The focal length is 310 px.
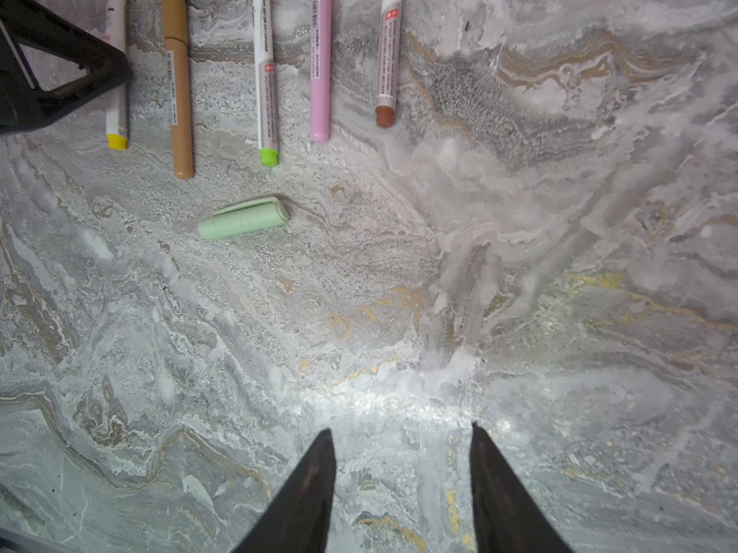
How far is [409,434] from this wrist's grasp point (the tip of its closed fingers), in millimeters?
90

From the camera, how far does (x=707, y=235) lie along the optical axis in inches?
4.89

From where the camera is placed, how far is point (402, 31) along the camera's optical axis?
166 millimetres

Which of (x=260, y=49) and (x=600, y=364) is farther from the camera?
(x=260, y=49)

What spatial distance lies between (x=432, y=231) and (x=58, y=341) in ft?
0.990

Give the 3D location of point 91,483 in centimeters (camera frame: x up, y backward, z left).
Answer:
(-14.8, -26.4, 21.0)

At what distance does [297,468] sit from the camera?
7.9 cm

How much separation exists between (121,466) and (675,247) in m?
0.374

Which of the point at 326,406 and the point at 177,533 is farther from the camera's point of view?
the point at 177,533

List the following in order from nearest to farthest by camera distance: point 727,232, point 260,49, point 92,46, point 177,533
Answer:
point 727,232, point 260,49, point 92,46, point 177,533

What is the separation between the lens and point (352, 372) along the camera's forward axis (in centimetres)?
18.6

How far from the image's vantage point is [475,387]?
163mm

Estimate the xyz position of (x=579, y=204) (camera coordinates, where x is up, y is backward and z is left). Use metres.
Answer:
(0.033, -0.141, -0.103)

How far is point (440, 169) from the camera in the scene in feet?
0.535

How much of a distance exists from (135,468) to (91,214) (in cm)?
17.8

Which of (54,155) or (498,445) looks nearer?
(498,445)

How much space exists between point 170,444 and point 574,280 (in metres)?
0.278

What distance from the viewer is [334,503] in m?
0.194

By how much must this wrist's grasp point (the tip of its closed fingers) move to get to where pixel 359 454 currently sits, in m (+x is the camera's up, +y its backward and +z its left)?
(-0.050, -0.092, 0.014)

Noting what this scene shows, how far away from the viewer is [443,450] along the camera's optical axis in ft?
0.558

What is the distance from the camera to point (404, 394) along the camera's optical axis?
0.176 meters

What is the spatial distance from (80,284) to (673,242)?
37.9 cm

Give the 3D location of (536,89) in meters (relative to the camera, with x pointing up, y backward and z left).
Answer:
(0.088, -0.145, -0.084)

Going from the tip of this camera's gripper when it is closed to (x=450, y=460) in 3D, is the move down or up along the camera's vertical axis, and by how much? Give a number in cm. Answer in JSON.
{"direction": "down", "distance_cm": 4.6}

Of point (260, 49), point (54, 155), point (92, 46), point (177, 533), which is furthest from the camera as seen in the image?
point (54, 155)

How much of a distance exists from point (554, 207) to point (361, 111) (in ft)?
0.378

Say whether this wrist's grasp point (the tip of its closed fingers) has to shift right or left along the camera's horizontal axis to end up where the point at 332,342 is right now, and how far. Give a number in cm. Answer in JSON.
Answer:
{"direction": "left", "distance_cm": 3.0}
